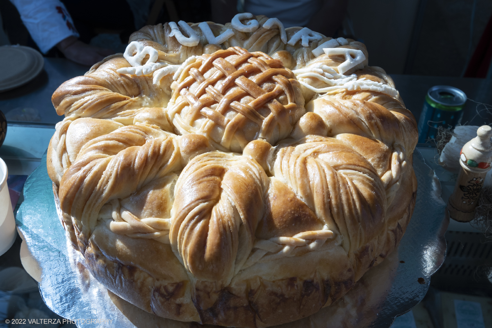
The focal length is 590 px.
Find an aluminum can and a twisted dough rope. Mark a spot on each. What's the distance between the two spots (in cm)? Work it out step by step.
Aluminum can: at (440, 110), depth ~ 96.0 cm
Twisted dough rope: at (217, 213), depth ~ 63.1 cm
Gap in the image plane ~ 37.4 cm
Depth gap = 96.0 - 63.1 = 32.9 cm
Straight-line distance = sqrt(gap in the image plane**2 + depth gap**2) = sqrt(37.4**2 + 32.9**2) = 49.8 cm
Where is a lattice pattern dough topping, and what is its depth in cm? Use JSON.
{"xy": [235, 99], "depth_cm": 70.4}
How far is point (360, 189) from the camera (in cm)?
66.5
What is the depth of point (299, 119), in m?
0.728
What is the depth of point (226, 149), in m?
0.712
